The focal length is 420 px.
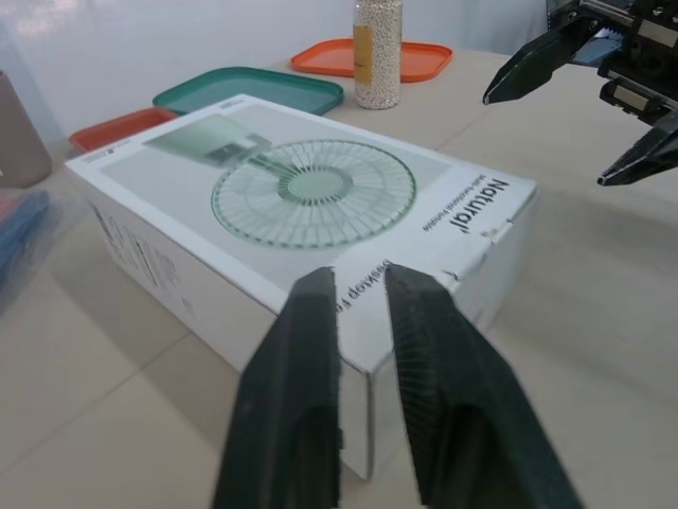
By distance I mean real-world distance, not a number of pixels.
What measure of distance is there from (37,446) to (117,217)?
12.9cm

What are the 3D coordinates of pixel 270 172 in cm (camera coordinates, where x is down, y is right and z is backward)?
(-4.7, -4.3, -24.1)

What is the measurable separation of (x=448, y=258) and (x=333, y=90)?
1.505ft

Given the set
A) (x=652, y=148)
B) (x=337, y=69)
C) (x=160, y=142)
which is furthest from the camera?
(x=337, y=69)

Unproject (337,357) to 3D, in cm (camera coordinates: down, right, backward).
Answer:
(1.7, -0.1, -6.8)

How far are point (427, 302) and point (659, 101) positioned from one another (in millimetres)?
220

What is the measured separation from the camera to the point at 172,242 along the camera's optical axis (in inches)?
7.85

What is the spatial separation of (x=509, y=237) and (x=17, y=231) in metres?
0.386

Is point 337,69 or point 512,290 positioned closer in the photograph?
point 512,290

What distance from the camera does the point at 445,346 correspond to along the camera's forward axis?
0.068 meters

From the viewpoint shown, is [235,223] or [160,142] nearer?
[235,223]

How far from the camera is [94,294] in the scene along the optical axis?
0.301 m

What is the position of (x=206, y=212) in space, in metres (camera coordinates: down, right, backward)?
(-0.021, -0.070, -0.211)

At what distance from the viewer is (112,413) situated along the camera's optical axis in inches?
9.21

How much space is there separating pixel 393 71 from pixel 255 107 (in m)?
0.260

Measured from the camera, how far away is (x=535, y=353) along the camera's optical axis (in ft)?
0.830

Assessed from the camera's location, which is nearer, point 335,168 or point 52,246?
point 335,168

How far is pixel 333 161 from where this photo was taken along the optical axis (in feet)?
0.814

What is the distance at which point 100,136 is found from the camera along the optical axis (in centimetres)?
52.1

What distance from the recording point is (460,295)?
18.0 cm

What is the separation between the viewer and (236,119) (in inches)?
12.03

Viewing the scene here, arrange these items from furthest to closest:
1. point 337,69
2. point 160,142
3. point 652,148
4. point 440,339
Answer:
point 337,69 → point 160,142 → point 652,148 → point 440,339

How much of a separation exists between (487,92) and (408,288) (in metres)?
0.183
